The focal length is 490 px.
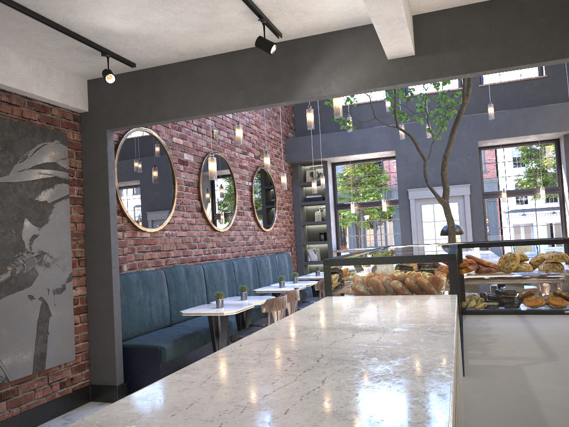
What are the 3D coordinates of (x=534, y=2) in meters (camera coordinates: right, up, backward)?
(1.72, 1.48, -3.39)

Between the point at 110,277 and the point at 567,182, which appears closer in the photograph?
the point at 110,277

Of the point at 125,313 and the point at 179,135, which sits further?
the point at 179,135

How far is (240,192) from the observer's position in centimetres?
806

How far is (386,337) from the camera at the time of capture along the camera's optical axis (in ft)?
3.71

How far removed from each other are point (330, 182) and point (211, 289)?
187 inches

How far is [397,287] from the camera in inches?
74.8

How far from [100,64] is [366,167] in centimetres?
707

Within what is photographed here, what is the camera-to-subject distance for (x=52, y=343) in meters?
4.14

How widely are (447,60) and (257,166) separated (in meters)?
5.51

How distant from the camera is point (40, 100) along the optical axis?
424cm

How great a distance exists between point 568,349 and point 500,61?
216 centimetres

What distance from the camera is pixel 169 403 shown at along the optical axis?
742mm

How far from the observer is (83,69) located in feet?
14.4

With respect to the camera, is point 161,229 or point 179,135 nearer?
point 161,229

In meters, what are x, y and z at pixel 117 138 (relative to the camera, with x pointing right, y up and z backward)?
(-1.76, 0.84, -5.19)

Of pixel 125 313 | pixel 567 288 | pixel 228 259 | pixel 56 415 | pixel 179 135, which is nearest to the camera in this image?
pixel 567 288

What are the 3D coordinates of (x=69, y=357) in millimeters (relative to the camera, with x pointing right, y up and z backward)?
(-1878, -1212, -4298)

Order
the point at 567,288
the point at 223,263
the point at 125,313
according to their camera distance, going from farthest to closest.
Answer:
the point at 223,263 → the point at 125,313 → the point at 567,288

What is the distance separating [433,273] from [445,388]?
1.16m

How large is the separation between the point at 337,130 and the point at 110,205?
698cm

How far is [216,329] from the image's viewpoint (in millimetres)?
4855

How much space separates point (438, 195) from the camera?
4670 mm
